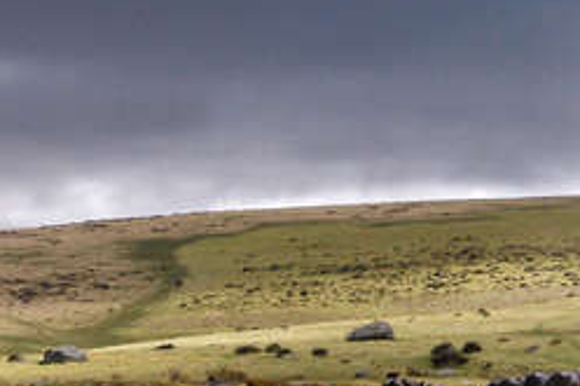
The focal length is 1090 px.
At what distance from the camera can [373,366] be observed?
242 feet

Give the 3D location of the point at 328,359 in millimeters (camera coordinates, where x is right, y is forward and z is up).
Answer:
(2725, 76842, -11787)

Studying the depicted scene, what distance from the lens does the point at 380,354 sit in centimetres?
7799

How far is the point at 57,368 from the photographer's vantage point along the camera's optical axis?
78.0m

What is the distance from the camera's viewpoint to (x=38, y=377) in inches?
2924

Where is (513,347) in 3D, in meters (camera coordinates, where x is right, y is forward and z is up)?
(15.91, 78.20, -11.08)

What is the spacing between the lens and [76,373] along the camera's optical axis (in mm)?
75173

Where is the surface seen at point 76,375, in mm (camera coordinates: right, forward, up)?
(-14802, 74180, -12628)

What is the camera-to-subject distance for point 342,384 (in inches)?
2616

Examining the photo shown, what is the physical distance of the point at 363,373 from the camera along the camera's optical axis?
71.2 meters

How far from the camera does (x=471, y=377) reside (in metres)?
69.6

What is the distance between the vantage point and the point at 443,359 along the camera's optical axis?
245 feet
